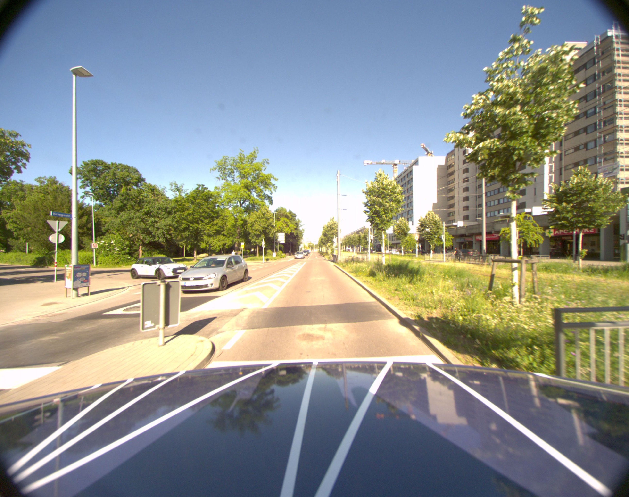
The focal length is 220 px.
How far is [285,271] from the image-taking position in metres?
17.6

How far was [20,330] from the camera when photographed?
5.50 meters

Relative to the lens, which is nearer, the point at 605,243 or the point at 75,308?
the point at 75,308

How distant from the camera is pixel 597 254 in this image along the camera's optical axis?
3211 centimetres

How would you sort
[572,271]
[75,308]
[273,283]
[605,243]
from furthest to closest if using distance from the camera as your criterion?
1. [605,243]
2. [572,271]
3. [273,283]
4. [75,308]

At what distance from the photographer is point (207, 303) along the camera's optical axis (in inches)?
290

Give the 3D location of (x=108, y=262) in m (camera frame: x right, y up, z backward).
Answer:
(-24.41, -1.33, -26.03)

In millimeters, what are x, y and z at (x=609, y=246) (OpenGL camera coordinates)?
(36054, 572, -27142)

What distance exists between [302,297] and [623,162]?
188 ft

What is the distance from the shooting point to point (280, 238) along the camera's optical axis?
49074 mm

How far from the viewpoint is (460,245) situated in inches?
2497

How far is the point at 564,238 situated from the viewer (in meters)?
36.0

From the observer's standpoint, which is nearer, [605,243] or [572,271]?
[572,271]

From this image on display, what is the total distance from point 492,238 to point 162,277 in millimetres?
54282

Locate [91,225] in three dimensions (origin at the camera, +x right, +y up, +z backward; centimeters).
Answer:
(-3463, 393, -3406)

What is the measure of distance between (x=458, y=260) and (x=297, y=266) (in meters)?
17.5

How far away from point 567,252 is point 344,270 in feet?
147

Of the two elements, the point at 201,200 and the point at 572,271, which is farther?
the point at 201,200

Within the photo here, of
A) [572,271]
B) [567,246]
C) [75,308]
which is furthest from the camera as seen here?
[567,246]

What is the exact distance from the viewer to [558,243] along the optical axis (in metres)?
37.8

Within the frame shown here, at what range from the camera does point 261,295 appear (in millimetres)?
8302

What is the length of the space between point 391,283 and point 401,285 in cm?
67

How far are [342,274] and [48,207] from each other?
44148mm
